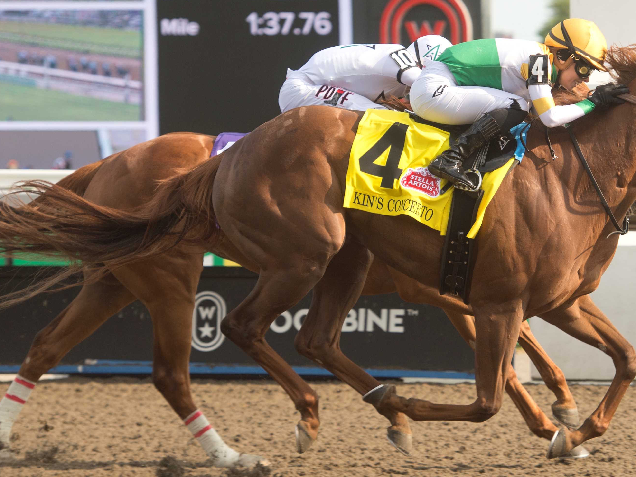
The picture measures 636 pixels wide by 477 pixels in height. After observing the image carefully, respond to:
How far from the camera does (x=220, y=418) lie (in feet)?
37.2

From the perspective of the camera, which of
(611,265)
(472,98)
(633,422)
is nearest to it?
(472,98)

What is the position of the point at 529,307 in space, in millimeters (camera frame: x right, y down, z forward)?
(819, 266, 7346)

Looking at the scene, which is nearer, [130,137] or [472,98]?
[472,98]

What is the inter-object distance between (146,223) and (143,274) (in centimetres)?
73

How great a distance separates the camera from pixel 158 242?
816 centimetres

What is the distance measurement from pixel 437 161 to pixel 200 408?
206 inches

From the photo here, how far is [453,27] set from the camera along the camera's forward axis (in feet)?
42.7

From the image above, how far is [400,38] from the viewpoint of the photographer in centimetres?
1333

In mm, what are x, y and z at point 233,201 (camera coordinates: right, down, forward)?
(-340, -151, 7678)

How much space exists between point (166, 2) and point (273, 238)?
6556mm

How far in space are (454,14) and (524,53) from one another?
583cm

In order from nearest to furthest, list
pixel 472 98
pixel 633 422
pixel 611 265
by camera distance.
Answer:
pixel 472 98
pixel 633 422
pixel 611 265

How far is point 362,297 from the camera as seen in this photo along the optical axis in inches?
522

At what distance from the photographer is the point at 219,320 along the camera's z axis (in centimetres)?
1379

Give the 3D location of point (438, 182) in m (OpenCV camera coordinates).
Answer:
(0.46, -0.21, 7.19)

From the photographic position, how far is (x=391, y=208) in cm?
722

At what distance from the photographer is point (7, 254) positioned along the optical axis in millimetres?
8511

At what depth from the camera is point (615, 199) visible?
24.4 ft

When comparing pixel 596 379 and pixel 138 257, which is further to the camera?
pixel 596 379

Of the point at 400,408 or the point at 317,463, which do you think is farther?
the point at 317,463

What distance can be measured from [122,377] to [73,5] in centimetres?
281

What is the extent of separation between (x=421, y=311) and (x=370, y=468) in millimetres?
4557
